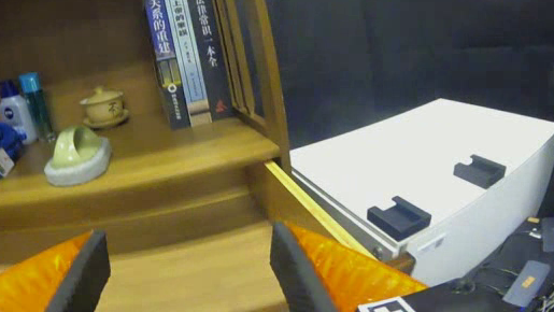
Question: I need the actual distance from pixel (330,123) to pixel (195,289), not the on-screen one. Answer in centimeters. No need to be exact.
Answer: Approx. 107 cm.

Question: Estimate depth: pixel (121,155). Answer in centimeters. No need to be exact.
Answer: Approx. 46 cm.

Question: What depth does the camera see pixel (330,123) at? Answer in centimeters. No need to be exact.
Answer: Approx. 134 cm.

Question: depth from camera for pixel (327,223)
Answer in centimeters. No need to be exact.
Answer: Approx. 28 cm.

